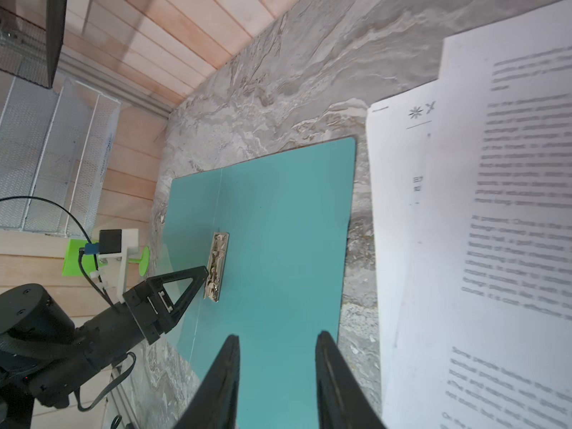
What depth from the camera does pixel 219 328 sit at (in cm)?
34.3

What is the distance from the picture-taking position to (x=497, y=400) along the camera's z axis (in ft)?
0.49

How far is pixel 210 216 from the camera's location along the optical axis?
41.7 cm

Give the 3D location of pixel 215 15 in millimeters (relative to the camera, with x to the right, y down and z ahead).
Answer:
(-131, -345, 433)

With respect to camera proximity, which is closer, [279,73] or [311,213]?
[311,213]

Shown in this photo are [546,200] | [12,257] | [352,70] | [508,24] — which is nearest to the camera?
[546,200]

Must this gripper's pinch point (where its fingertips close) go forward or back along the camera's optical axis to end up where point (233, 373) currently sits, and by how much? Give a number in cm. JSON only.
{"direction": "back", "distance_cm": 1.8}

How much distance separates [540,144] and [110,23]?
2.277ft

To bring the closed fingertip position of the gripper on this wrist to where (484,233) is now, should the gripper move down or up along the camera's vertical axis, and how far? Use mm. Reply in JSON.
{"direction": "up", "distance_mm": 38}

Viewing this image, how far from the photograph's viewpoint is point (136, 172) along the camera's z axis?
705 mm

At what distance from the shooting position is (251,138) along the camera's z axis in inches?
14.79

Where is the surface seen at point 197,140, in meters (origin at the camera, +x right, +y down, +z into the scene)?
(-0.198, -0.154, 0.522)

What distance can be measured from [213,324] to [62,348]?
172 mm

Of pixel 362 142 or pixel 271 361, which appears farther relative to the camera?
pixel 271 361

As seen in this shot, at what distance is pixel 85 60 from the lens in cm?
57.9

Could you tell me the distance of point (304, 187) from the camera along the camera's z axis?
27.7cm

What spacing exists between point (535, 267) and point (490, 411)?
0.272 feet

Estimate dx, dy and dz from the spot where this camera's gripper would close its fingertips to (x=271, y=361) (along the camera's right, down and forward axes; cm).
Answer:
(-0.9, 10.2, 17.0)

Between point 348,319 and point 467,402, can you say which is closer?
point 467,402

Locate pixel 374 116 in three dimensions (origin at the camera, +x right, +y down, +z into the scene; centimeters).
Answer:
(8.2, -8.5, 22.7)

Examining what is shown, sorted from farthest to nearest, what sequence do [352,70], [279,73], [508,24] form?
[279,73] > [352,70] > [508,24]

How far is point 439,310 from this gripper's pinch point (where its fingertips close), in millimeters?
138

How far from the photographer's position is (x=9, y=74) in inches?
16.43

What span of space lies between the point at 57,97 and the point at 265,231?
0.56 m

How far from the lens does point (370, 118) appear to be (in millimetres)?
229

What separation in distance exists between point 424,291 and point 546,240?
0.07 m

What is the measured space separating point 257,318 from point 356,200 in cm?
17.6
